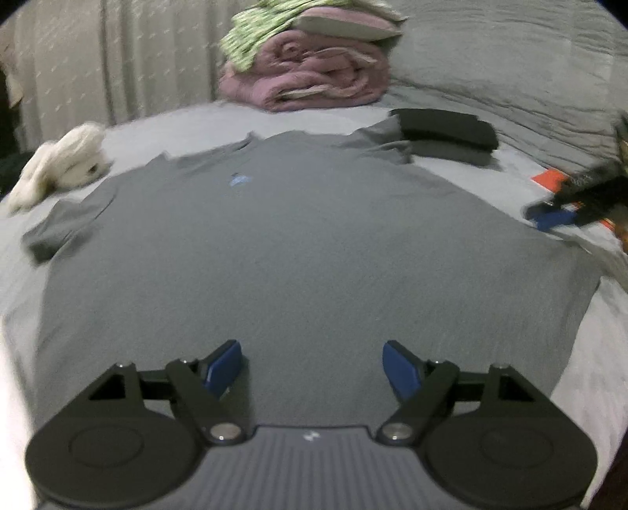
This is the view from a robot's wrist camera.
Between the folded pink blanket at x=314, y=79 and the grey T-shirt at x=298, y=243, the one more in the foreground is the grey T-shirt.
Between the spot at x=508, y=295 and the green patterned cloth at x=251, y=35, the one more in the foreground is the spot at x=508, y=295.
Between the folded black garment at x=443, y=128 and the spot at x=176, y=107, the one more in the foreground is the folded black garment at x=443, y=128.
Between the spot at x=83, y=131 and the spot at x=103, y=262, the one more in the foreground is the spot at x=103, y=262.
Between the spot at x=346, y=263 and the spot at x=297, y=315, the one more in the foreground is the spot at x=297, y=315.
